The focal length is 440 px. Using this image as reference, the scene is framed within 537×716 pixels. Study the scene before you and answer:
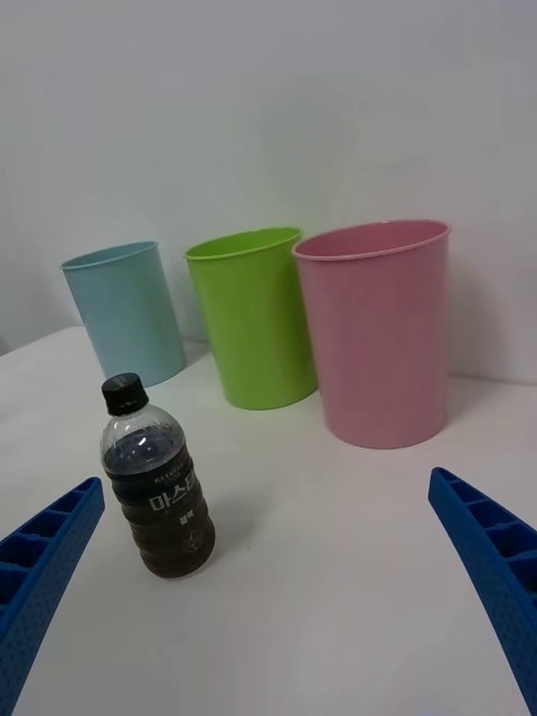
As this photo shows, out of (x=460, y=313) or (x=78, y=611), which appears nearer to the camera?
(x=78, y=611)

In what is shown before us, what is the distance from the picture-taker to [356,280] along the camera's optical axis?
1.348 feet

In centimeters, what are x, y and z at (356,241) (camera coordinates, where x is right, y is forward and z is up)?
(11.3, 53.9, 14.7)

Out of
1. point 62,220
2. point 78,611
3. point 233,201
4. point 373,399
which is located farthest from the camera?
point 62,220

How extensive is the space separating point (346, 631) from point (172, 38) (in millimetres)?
762

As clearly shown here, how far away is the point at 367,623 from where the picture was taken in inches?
12.52

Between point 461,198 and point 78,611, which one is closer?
point 78,611

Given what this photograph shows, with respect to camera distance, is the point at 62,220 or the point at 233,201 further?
the point at 62,220

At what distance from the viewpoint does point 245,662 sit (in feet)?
1.011

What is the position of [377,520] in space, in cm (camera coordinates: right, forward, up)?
(10.5, 40.3, -14.7)

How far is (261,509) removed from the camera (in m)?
0.444

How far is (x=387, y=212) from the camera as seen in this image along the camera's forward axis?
1.848 feet

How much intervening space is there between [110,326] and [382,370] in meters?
0.452

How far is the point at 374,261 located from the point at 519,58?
25.3cm

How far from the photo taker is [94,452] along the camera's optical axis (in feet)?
1.963

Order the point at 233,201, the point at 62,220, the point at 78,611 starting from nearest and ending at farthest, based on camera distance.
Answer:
the point at 78,611
the point at 233,201
the point at 62,220

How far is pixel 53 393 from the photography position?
0.806 metres

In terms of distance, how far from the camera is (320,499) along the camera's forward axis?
44.2cm

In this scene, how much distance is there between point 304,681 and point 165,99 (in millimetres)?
764

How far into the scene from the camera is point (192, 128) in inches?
26.82

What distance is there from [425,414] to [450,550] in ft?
0.518

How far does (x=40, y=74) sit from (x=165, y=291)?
49.3 cm

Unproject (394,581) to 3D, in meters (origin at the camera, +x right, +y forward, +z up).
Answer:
(0.103, 0.345, -0.174)
